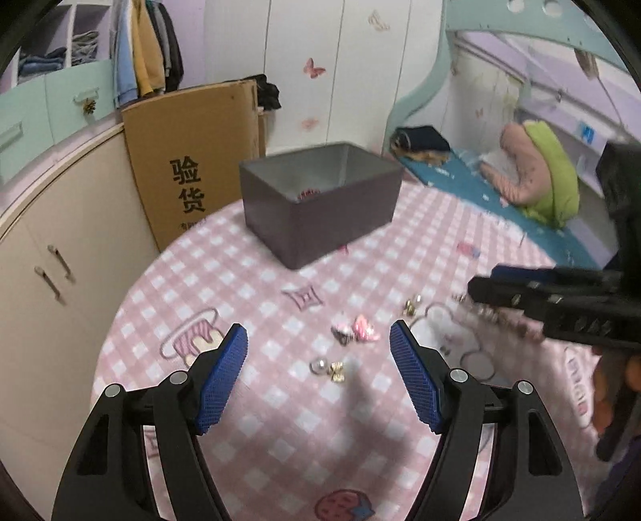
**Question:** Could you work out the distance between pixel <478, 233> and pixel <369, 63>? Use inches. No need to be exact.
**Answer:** 54 in

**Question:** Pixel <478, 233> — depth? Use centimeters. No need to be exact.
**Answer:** 28 cm

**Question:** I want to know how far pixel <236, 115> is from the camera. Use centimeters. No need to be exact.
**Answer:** 62 cm

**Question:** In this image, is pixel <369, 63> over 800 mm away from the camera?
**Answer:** yes

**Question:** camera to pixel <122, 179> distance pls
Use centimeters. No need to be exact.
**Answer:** 62 cm

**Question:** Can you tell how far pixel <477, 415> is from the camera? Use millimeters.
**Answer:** 49 mm

